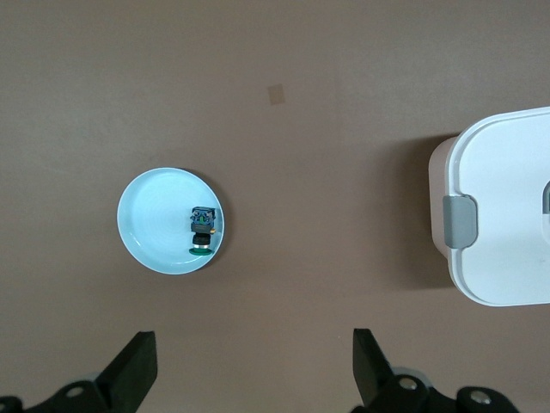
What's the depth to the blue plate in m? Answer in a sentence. That's 0.576 m.
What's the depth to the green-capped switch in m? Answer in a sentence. That's 0.548 m.
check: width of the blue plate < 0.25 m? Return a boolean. True
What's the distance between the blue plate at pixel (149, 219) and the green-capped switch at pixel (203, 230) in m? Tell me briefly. Around 0.104 m.
